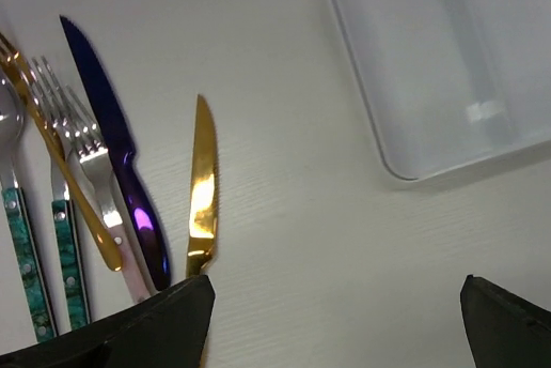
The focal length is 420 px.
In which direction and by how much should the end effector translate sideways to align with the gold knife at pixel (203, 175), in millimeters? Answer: 92 mm to the left
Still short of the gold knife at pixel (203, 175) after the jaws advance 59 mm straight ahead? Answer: yes
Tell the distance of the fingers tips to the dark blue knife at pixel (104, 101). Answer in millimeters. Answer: 249 mm
